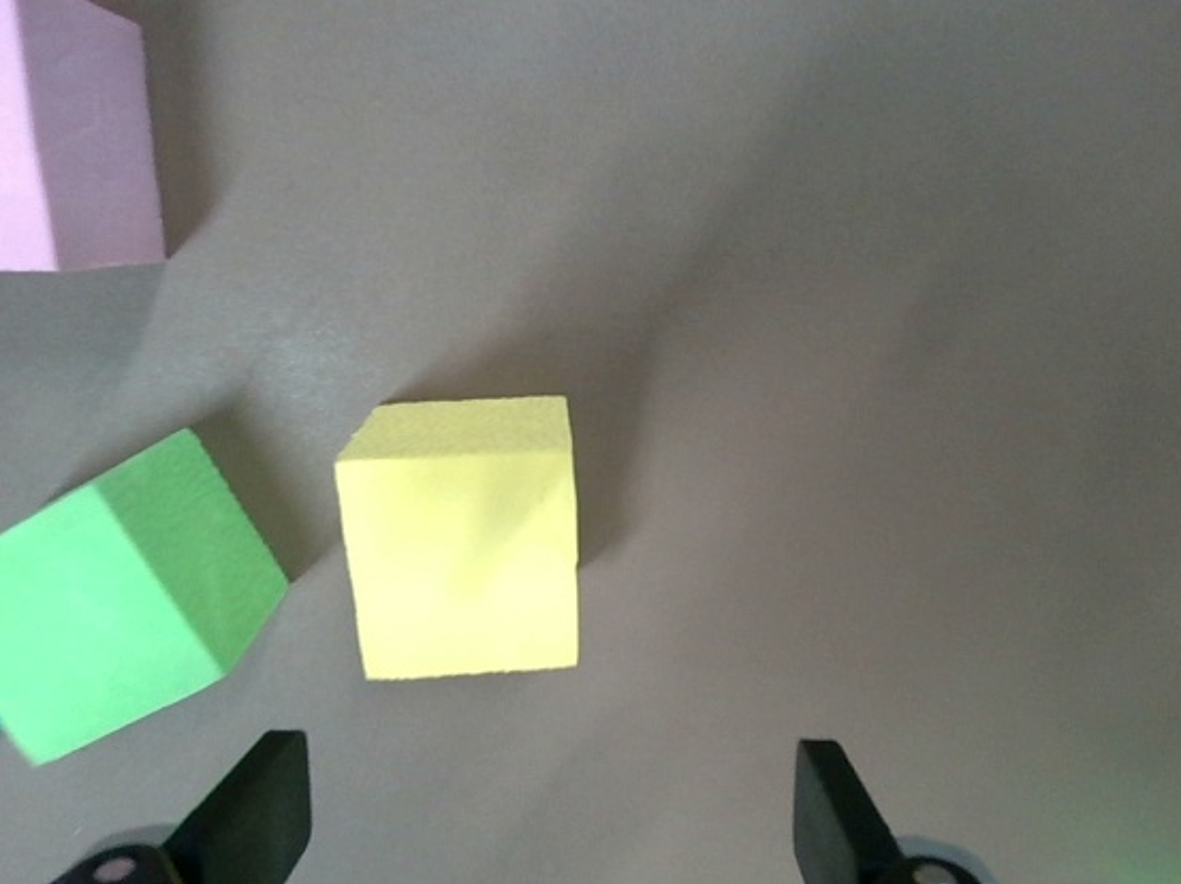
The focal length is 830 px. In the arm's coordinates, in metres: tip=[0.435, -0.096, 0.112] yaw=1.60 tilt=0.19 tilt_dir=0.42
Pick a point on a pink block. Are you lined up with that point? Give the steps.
Pink block: at (35, 171)
Going straight down, the gripper lands at: (549, 635)
Gap right in the image ≈ -0.110 m
Gap up in the image ≈ 0.121 m
Image right, in the arm's axes = (cos(yaw), sin(yaw)) = (cos(1.60), sin(1.60)) = (-0.029, 1.000)
Image up, in the arm's axes = (-sin(yaw), cos(yaw)) = (-1.000, -0.029)
Move = gap right × image right + gap up × image up = -0.110 × (-0.029, 1.000) + 0.121 × (-1.000, -0.029) = (-0.118, -0.114) m
Target = tip + move = (0.435, -0.096) + (-0.118, -0.114) = (0.317, -0.210) m
Distance to move = √((-0.118)² + (-0.114)²) = 0.164 m
Lined up (within 0.02 m)? 0.164 ≥ 0.02, so no
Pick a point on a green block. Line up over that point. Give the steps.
Green block: at (124, 596)
Going straight down, the gripper lands at: (549, 635)
Gap right in the image ≈ -0.109 m
Gap up in the image ≈ 0.018 m
Image right, in the arm's axes = (cos(yaw), sin(yaw)) = (cos(1.60), sin(1.60)) = (-0.029, 1.000)
Image up, in the arm's axes = (-sin(yaw), cos(yaw)) = (-1.000, -0.029)
Move = gap right × image right + gap up × image up = -0.109 × (-0.029, 1.000) + 0.018 × (-1.000, -0.029) = (-0.015, -0.110) m
Target = tip + move = (0.435, -0.096) + (-0.015, -0.110) = (0.420, -0.206) m
Distance to move = √((-0.015)² + (-0.110)²) = 0.111 m
Lined up already (within 0.02 m)? 0.111 ≥ 0.02, so no
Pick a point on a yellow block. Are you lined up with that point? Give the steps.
Yellow block: at (453, 490)
Going straight down, the gripper lands at: (549, 635)
Gap right in the image ≈ -0.022 m
Gap up in the image ≈ 0.043 m
Image right, in the arm's axes = (cos(yaw), sin(yaw)) = (cos(1.60), sin(1.60)) = (-0.029, 1.000)
Image up, in the arm's axes = (-sin(yaw), cos(yaw)) = (-1.000, -0.029)
Move = gap right × image right + gap up × image up = -0.022 × (-0.029, 1.000) + 0.043 × (-1.000, -0.029) = (-0.042, -0.023) m
Target = tip + move = (0.435, -0.096) + (-0.042, -0.023) = (0.393, -0.119) m
Distance to move = √((-0.042)² + (-0.023)²) = 0.048 m
Lined up (within 0.02 m)? 0.048 ≥ 0.02, so no
